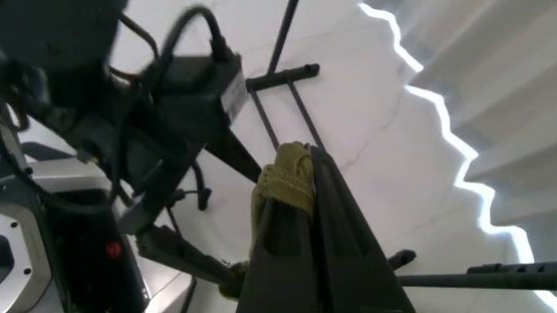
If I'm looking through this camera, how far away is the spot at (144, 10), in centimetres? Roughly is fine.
Looks like 112 cm.

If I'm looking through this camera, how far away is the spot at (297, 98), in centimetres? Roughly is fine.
Looks like 115 cm.

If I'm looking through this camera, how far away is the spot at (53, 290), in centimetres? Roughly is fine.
Looks like 38 cm.

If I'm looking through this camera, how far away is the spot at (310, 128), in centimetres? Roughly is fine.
Looks like 112 cm.

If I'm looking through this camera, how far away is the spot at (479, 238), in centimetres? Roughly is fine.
Looks like 114 cm.

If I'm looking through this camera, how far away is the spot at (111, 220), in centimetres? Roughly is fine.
Looks like 65 cm.

